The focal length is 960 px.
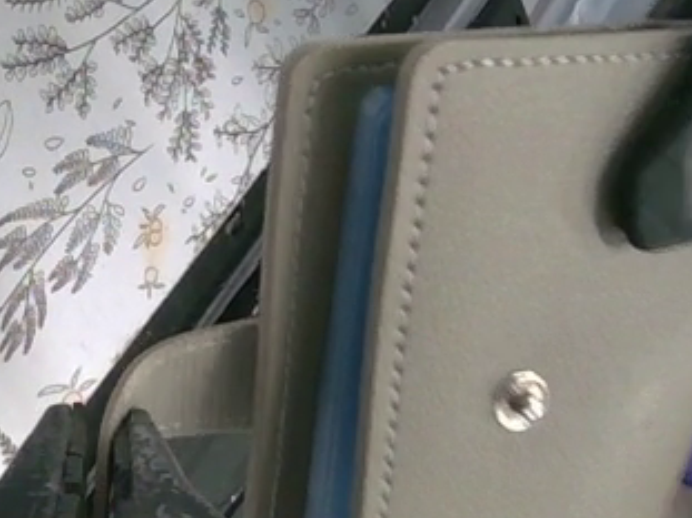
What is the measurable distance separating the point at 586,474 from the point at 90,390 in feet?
0.583

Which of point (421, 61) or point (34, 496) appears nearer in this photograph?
point (34, 496)

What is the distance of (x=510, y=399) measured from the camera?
0.148m

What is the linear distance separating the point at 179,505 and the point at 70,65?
0.218 m

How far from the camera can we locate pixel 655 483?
0.574ft

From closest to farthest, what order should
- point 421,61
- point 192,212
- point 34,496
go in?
point 34,496
point 421,61
point 192,212

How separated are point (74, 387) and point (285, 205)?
18.1 centimetres

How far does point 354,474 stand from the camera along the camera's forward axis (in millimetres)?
141

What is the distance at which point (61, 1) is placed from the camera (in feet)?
0.936

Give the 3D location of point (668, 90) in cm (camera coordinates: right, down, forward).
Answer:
(4.1, -2.2, 14.3)

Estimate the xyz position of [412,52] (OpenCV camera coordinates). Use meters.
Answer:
(0.007, -0.025, 0.124)

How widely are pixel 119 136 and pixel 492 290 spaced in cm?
19.6

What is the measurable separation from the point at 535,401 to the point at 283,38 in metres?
0.249

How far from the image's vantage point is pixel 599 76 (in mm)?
137

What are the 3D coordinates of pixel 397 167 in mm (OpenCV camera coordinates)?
(5, -11, 124)

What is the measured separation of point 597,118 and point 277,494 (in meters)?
0.069

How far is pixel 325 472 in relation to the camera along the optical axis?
5.67 inches

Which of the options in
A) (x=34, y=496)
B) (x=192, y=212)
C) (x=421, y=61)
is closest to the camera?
(x=34, y=496)

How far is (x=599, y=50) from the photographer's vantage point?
13.6 cm

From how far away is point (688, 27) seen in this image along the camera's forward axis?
14.4 centimetres

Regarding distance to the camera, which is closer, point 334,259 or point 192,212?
point 334,259

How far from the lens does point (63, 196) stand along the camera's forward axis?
286mm
